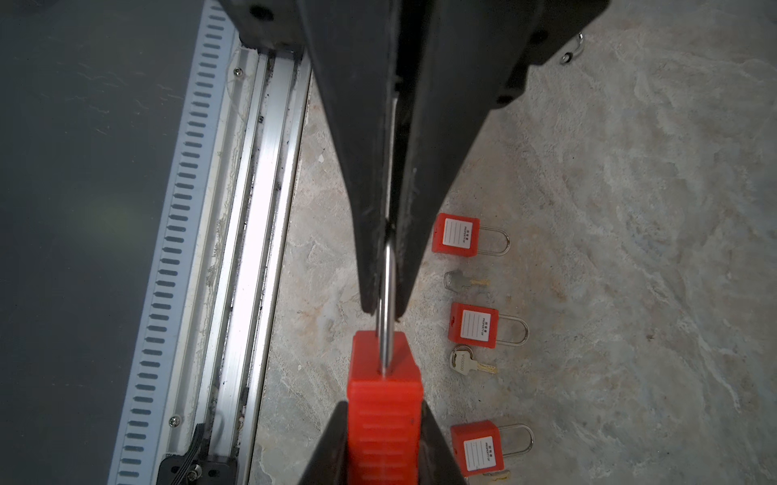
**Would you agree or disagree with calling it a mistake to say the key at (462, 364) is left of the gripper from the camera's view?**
agree

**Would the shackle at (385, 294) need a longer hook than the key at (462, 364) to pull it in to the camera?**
no

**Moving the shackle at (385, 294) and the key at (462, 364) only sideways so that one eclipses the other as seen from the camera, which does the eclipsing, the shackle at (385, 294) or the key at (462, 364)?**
the shackle

